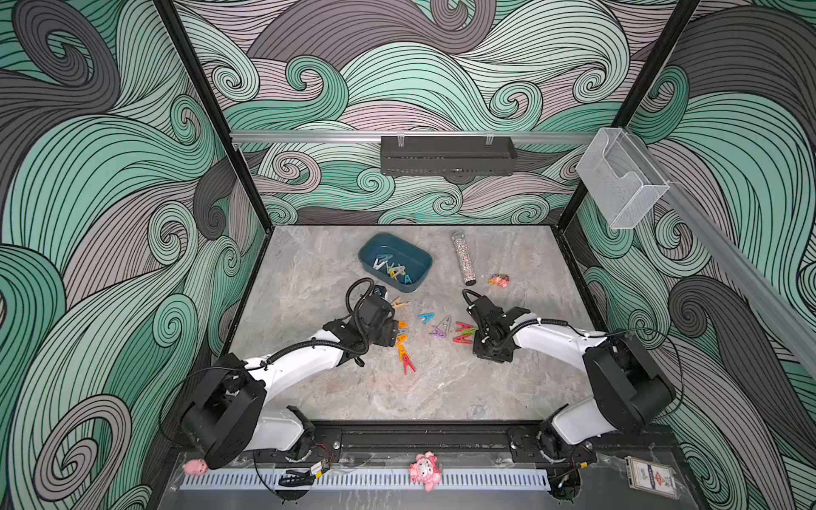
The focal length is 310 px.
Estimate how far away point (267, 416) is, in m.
0.539
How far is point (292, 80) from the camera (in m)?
0.859
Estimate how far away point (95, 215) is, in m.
0.570
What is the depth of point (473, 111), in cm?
92.3
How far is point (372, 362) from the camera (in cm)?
88.6
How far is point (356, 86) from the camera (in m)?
0.872
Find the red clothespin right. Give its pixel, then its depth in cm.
(461, 326), 95.2 cm
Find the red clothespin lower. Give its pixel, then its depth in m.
(407, 361), 0.878 m
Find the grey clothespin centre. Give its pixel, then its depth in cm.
(445, 326), 95.0 cm
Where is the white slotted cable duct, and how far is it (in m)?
(251, 479), 0.711 m
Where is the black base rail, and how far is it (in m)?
(325, 441), 0.751 m
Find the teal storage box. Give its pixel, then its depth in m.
(398, 263), 1.111 m
